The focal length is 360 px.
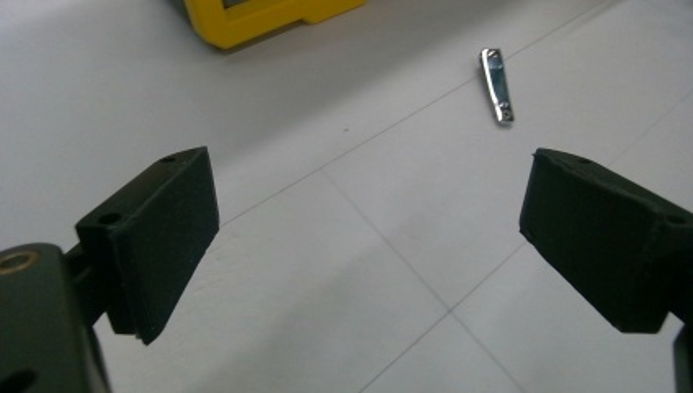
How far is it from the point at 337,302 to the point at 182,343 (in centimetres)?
6.2

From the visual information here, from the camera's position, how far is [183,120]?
0.662 ft

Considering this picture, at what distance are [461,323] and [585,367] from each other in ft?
0.16

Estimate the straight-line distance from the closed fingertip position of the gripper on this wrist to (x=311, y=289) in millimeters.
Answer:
63

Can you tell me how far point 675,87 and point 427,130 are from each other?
0.17m

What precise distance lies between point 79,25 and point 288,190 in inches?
8.52

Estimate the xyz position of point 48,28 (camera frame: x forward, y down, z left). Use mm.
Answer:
(249, -119, 211)

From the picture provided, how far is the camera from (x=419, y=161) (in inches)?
7.43

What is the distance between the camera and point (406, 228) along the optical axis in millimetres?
166

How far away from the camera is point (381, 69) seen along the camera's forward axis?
9.05 inches

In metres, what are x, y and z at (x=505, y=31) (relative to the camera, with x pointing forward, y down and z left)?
(0.257, -0.120, -0.116)

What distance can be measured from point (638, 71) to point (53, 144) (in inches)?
14.23

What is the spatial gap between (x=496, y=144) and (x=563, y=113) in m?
0.05

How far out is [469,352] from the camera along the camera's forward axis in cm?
13.7

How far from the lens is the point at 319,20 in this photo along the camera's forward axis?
0.25 metres

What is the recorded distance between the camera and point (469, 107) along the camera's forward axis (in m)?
0.21

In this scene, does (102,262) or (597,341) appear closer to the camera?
(102,262)

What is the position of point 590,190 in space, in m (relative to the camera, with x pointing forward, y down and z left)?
(0.073, -0.001, -0.051)

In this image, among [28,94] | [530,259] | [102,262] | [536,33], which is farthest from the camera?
[536,33]

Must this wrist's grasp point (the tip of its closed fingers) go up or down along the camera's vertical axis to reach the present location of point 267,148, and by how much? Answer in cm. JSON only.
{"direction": "up", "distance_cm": 2.1}

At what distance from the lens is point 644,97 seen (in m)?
0.22

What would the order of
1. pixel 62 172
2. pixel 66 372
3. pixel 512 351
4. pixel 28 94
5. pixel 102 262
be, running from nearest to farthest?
pixel 66 372 → pixel 102 262 → pixel 512 351 → pixel 62 172 → pixel 28 94

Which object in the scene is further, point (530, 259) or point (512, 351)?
point (530, 259)

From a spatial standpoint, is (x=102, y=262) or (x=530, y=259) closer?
(x=102, y=262)

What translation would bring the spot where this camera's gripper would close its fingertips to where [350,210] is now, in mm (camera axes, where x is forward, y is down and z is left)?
(63, 11, 3)

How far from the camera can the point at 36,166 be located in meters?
0.18

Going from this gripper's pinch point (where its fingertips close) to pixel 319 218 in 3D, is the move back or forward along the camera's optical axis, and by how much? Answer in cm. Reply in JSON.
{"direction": "forward", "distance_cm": 6.0}
